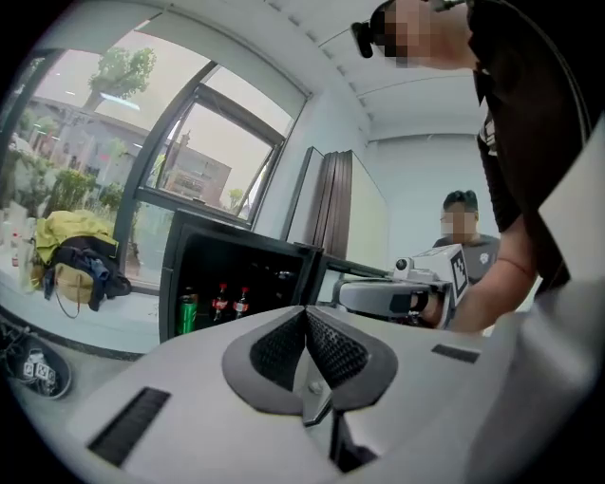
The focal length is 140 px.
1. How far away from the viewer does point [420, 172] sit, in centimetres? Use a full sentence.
Point [420, 172] appears at a camera distance of 126.3 centimetres.
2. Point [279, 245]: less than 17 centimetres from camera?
No
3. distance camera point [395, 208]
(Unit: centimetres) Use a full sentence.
The estimated depth of point [395, 208] from the camera is 142.9 centimetres.
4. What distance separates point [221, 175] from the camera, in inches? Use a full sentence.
The range from the camera to point [221, 175] is 40.5 inches.
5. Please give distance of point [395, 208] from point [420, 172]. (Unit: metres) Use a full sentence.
A string stretched from point [395, 208] to point [420, 172] would measure 0.537 metres.
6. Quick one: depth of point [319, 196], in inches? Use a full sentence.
Point [319, 196] has a depth from the camera of 40.2 inches.
